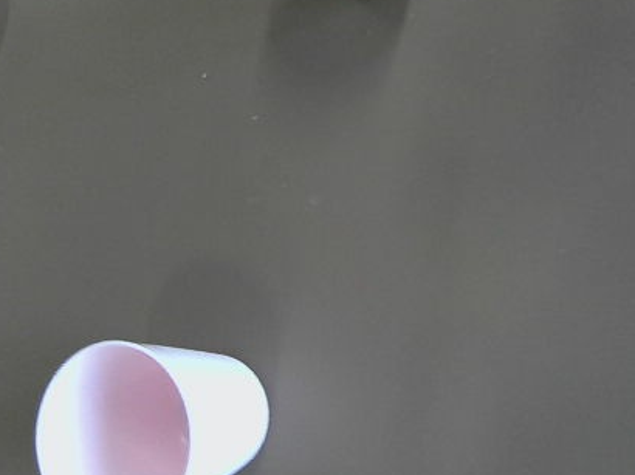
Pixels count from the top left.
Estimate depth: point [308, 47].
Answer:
37.9 cm
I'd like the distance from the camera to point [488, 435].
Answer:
32.1 cm
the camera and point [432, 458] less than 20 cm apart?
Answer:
nope
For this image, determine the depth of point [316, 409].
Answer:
35.6 cm
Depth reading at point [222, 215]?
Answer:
38.9 cm
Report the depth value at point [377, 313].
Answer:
34.8 cm
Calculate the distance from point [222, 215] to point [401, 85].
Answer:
11.8 cm
